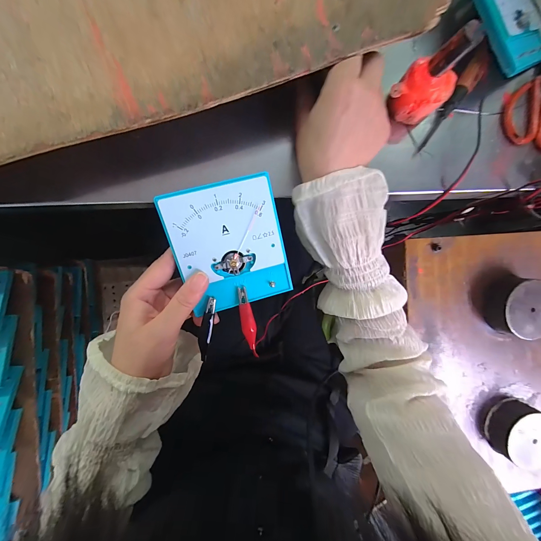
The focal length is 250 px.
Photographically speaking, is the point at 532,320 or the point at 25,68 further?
the point at 532,320

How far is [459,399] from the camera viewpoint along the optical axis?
42.1cm

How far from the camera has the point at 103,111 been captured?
197 mm

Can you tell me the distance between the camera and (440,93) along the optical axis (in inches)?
9.63

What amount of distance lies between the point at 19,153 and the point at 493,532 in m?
0.42

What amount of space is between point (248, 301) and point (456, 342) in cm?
38.2

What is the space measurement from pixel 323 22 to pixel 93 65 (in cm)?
18.6

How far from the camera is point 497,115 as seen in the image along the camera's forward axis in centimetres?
28.7

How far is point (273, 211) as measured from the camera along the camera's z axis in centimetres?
22.5

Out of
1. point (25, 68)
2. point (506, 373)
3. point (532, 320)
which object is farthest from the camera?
point (506, 373)

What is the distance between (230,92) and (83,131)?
4.68 inches

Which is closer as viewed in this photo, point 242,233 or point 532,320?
point 242,233

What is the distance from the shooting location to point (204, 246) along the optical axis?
0.727 ft

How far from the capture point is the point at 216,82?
0.664ft

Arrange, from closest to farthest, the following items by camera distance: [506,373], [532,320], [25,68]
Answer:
[25,68], [532,320], [506,373]

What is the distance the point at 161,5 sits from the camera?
0.649 feet

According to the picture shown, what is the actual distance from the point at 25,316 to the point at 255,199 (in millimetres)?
401

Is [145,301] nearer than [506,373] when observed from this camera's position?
Yes

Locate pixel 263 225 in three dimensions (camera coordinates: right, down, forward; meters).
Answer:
(-0.007, -0.040, 0.226)

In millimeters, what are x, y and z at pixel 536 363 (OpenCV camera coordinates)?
(453, 158, 428)

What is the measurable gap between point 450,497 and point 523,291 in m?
0.35

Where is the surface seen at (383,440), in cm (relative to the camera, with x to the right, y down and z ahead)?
(10.0, 15.1, 22.2)

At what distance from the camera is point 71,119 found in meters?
0.19
